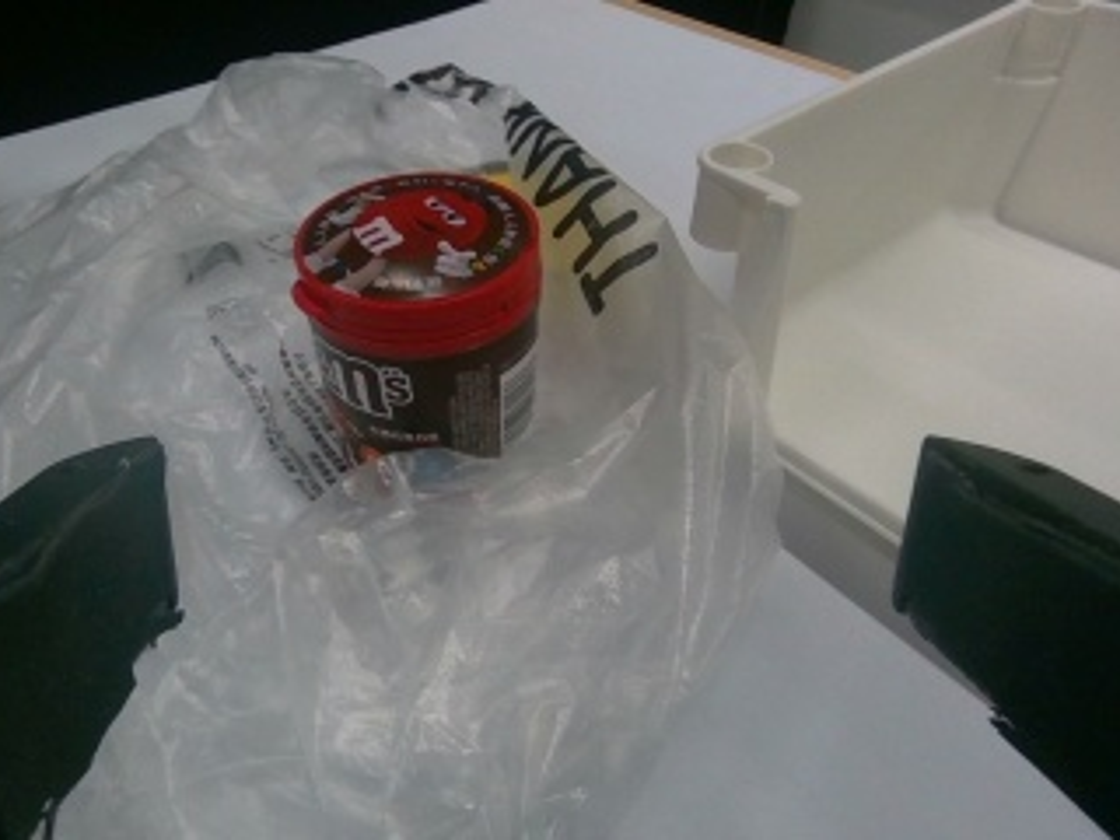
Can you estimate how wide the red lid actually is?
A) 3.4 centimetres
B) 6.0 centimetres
B
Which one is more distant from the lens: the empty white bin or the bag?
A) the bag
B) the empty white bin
B
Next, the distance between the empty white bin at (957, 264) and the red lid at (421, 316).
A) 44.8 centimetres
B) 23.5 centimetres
B
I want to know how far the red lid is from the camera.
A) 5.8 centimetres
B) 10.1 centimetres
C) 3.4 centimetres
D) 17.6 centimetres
D
